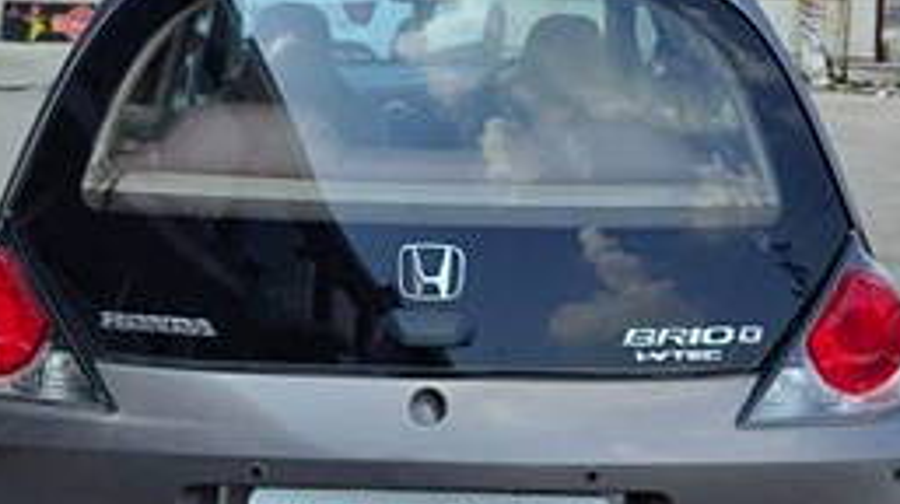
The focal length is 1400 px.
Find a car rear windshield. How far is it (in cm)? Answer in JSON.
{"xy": [428, 155], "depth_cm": 239.3}
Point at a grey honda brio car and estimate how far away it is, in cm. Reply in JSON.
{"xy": [425, 365], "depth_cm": 214.0}
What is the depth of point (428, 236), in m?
2.224
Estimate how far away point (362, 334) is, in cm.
215.8
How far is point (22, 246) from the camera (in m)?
2.301
